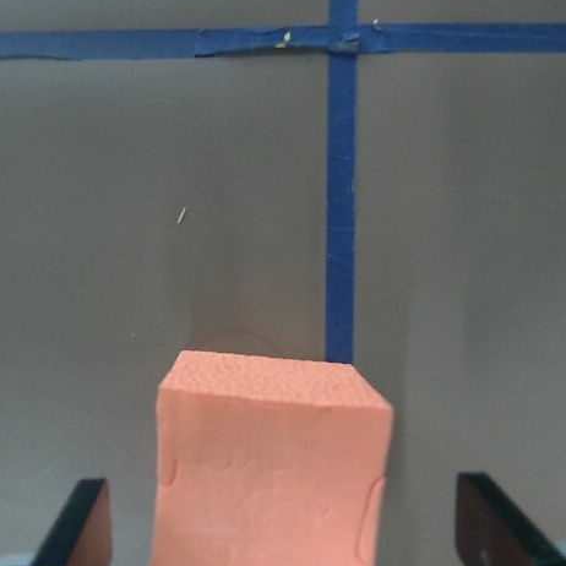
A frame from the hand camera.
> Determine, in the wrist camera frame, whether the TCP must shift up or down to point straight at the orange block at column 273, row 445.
Going by the hand-eye camera, the hand must shift toward the orange block at column 273, row 445 up.
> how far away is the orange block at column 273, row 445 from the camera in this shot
The orange block at column 273, row 445 lies at roughly 14.3 centimeters from the camera.
